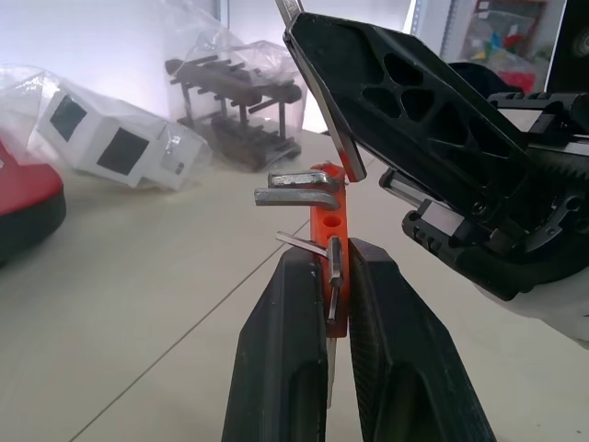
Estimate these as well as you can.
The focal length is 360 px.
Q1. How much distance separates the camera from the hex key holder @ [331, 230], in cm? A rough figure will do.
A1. Approx. 9 cm.

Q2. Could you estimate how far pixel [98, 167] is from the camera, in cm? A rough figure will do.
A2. Approx. 39 cm.

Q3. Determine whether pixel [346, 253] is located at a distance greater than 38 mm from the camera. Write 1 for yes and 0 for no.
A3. 1

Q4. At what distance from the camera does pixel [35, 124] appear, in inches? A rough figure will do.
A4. Approx. 14 in.

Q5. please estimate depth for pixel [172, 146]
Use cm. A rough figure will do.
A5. Approx. 45 cm.

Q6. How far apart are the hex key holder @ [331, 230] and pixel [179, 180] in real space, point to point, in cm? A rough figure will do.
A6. Approx. 43 cm.

